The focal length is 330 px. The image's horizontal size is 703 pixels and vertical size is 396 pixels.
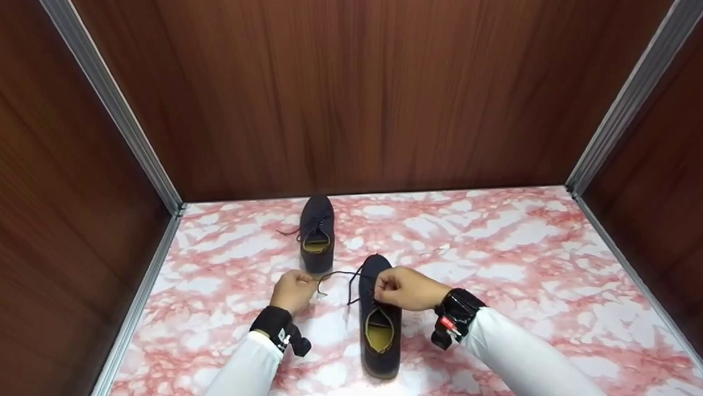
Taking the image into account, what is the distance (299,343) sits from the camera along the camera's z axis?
59.0cm

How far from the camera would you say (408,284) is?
1.900 feet

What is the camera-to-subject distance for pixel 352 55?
720mm

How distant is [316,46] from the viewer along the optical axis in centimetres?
70.1

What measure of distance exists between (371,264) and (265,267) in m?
0.26

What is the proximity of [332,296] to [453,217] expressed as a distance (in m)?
0.39

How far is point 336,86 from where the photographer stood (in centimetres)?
76.7

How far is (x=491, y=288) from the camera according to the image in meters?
0.76

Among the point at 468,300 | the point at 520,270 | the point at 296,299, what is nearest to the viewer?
the point at 468,300

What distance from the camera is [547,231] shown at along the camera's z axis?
86.9 centimetres

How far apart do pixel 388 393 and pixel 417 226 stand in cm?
41.0

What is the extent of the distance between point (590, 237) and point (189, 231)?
3.418ft

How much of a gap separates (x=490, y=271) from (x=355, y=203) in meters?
0.38

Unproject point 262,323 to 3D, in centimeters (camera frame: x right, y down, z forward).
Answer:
(-15.6, 21.8, 56.4)

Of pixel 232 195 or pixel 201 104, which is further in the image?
pixel 232 195

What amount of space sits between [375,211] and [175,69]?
606mm

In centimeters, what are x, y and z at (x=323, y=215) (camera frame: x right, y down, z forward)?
(-6.9, 4.2, 81.6)

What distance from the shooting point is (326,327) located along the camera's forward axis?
2.289ft

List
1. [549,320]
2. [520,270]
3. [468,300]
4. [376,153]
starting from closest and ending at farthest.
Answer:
[468,300] < [549,320] < [520,270] < [376,153]

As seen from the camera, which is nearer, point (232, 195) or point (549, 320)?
point (549, 320)

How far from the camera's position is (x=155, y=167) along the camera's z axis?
87.2cm

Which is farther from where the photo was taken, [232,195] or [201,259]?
[232,195]

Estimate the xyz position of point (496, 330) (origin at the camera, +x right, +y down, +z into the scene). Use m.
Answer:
(0.207, 0.189, 0.488)
